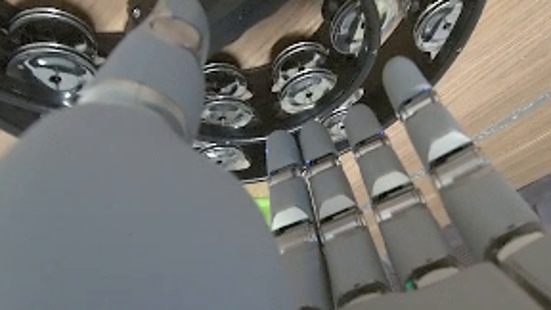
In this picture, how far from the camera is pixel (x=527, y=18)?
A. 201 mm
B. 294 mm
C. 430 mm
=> B
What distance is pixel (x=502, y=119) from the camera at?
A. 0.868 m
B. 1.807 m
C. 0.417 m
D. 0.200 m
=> C
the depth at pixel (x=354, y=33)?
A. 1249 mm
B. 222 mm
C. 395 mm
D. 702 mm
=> B
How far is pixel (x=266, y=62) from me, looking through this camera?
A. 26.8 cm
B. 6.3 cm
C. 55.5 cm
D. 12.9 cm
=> A
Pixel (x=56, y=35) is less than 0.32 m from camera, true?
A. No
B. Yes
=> B
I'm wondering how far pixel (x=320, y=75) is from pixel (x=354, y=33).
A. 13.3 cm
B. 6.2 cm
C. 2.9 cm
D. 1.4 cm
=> C
